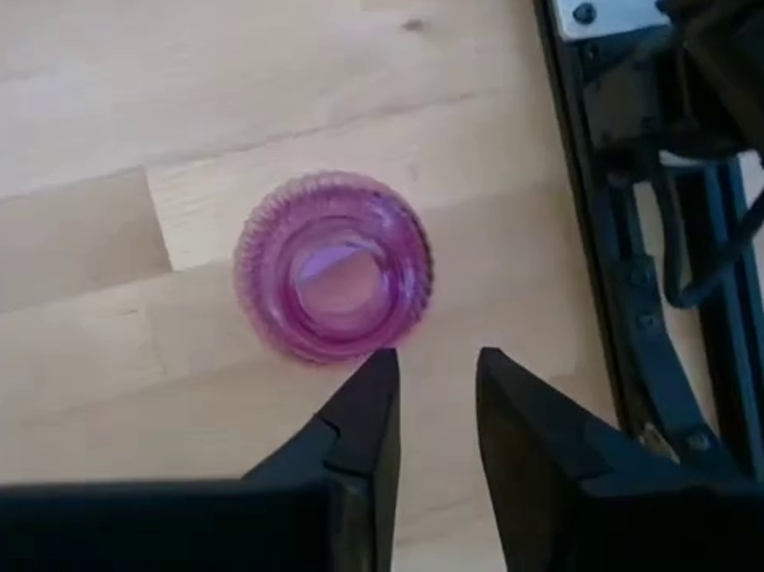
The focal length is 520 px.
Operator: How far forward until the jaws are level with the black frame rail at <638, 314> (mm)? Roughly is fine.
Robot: 123 millimeters
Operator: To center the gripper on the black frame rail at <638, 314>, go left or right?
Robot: right
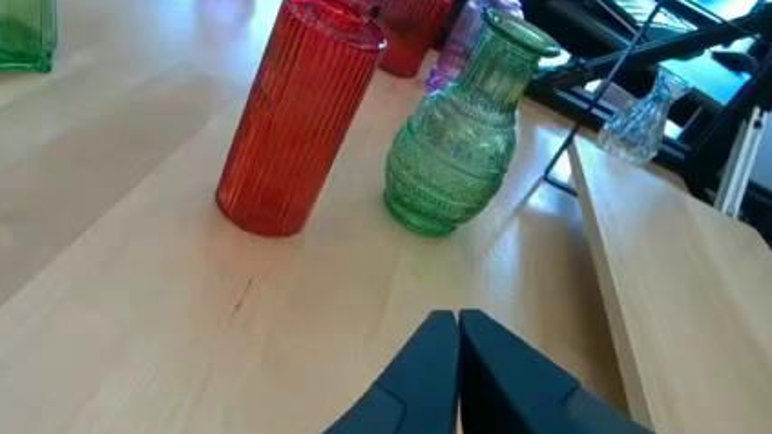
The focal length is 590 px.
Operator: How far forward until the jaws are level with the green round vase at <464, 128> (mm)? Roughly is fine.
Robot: 244 millimeters
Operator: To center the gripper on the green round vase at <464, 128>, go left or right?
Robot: right
